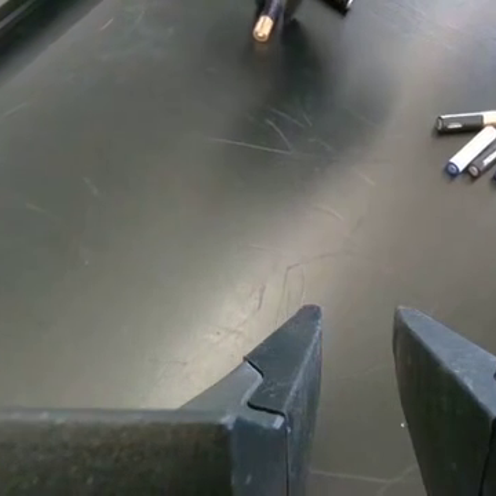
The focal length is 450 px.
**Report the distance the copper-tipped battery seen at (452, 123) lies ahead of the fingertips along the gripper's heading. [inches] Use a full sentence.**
Looking down the gripper's axis, the fingertips are behind the copper-tipped battery seen at (452, 123) by 8.3 in.

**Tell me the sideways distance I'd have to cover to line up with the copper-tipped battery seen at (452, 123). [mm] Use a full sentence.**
The side-to-side move that centers the gripper on the copper-tipped battery seen at (452, 123) is 79 mm to the right.

